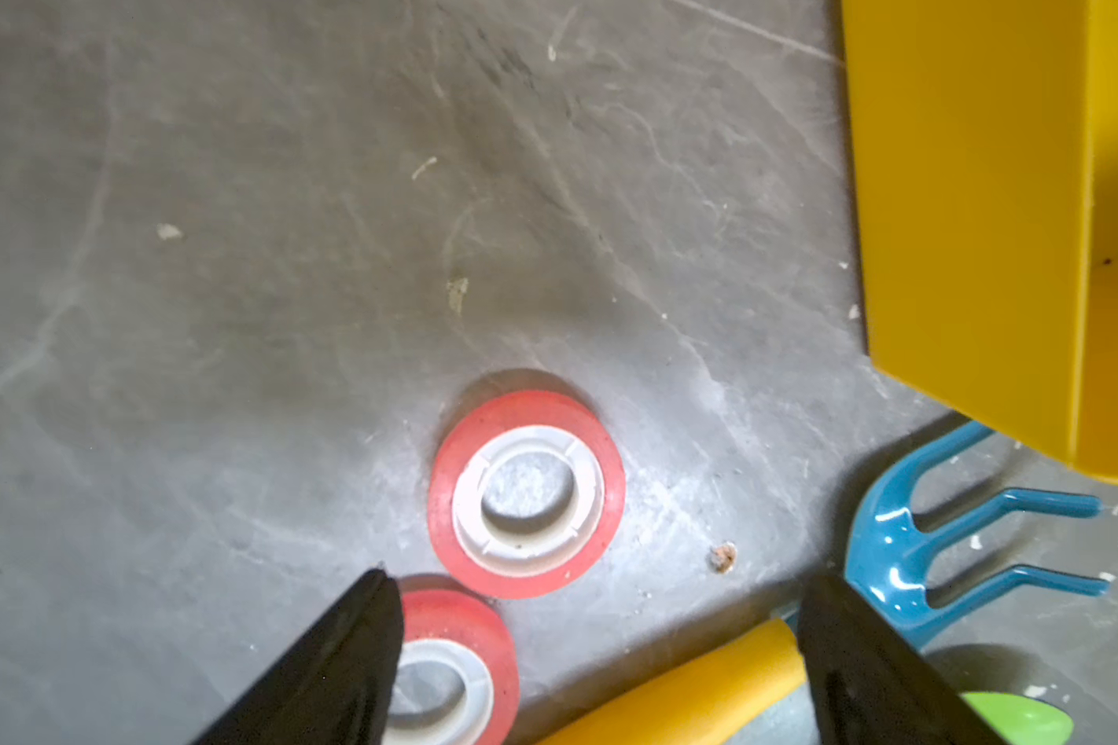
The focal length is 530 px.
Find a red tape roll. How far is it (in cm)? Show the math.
Location: (507, 564)
Edges: (526, 391), (526, 597)
Size in the image = 597 - 391 = 206 px
Actual size ≈ 5.4 cm
Depth = focal length · actual size / size in the image = 530 · 5.4 / 206 = 13.9 cm
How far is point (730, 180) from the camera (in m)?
0.145
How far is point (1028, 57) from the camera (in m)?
0.098
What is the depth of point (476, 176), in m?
0.128
